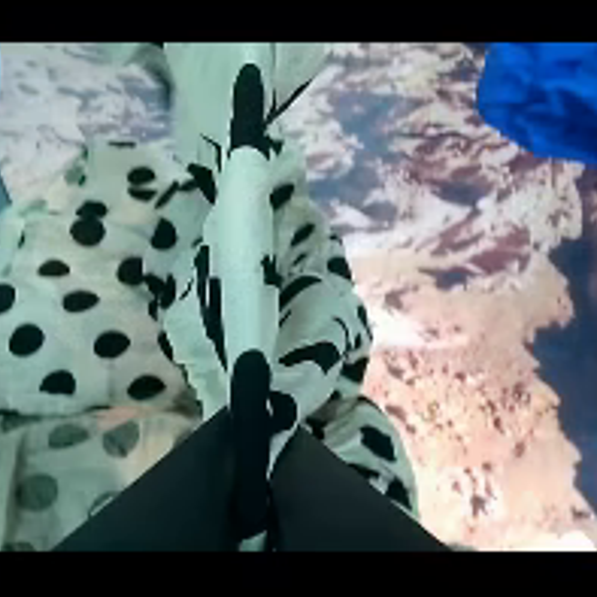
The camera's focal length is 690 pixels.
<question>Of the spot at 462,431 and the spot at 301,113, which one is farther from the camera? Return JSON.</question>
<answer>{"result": "spot at 301,113"}</answer>
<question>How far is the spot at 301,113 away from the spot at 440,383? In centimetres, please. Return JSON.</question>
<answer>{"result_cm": 31.5}</answer>
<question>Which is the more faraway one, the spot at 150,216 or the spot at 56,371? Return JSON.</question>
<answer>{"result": "spot at 150,216"}</answer>
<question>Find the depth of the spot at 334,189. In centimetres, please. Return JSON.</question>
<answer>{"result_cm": 62.6}</answer>
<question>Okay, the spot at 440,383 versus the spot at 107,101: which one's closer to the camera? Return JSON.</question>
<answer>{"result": "spot at 440,383"}</answer>
